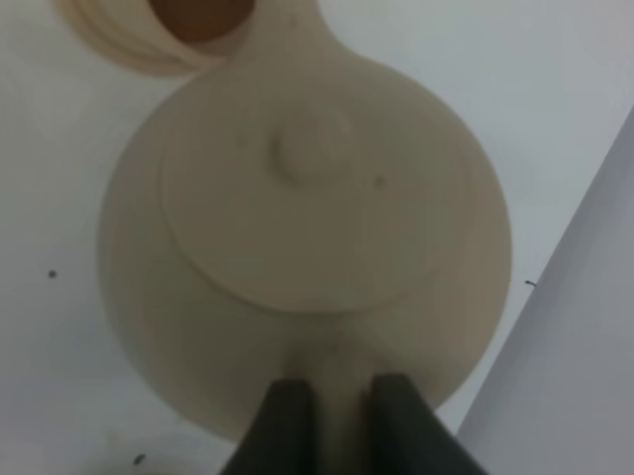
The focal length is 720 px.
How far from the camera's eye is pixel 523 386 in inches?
17.47

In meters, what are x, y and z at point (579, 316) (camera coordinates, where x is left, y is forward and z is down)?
(-0.154, 0.433, 0.046)

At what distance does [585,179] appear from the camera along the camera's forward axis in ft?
1.382

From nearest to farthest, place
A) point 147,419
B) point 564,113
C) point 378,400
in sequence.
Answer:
point 378,400, point 147,419, point 564,113

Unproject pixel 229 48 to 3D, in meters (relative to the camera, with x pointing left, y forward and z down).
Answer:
(0.030, 0.245, -0.064)

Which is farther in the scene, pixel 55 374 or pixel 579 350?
pixel 579 350

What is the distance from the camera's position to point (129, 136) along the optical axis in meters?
0.246

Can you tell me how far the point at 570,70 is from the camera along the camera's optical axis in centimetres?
37.2

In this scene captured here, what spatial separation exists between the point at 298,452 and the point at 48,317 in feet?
0.608

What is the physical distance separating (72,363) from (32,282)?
0.038 m

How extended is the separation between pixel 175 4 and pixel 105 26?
0.90 inches

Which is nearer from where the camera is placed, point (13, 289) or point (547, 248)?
point (13, 289)

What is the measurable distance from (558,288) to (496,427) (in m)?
0.093

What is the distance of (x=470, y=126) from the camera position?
34.4 centimetres

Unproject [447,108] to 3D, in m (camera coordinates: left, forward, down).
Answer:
(-0.058, 0.323, -0.057)

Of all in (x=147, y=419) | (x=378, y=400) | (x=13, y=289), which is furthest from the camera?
(x=147, y=419)

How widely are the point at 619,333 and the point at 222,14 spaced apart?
0.969 ft

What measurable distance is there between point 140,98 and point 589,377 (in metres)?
0.304

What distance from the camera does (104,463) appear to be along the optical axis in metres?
0.293

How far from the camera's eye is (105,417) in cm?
28.4

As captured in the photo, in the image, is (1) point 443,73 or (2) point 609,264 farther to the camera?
(2) point 609,264

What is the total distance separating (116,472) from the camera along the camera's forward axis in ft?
0.978

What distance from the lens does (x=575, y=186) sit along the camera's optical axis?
1.372 feet
